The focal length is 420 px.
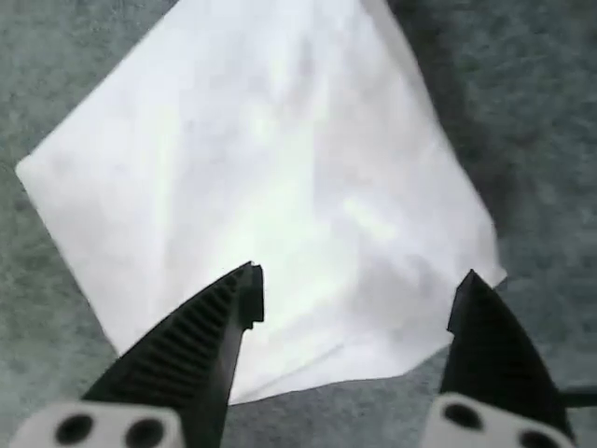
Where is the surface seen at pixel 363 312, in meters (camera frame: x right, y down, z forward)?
(0.028, 0.038, 0.169)

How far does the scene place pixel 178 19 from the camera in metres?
0.174

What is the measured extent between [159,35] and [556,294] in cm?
18.2

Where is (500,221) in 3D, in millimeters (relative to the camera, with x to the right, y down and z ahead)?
(72, 1, 148)

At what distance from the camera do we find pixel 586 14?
4.99 inches

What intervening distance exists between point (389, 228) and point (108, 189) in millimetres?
135

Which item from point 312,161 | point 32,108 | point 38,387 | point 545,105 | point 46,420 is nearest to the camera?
point 46,420

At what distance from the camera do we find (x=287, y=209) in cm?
17.3

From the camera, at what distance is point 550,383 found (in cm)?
8.4

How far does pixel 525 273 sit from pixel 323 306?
76mm

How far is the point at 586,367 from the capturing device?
5.83 inches

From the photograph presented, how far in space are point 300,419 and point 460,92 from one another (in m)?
0.155

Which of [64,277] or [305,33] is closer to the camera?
[305,33]

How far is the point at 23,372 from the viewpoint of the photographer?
267 mm

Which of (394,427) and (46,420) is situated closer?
(46,420)

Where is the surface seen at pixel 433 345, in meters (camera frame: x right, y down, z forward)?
(0.054, 0.049, 0.165)

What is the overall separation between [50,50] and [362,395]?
21.4cm

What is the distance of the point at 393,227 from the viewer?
159 mm

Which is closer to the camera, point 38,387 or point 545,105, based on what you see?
point 545,105

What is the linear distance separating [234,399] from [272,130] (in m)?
0.131

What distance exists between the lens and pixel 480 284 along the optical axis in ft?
0.384

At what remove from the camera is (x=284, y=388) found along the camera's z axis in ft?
0.641

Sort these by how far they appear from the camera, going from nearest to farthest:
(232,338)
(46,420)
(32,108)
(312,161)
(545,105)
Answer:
(46,420), (232,338), (545,105), (312,161), (32,108)
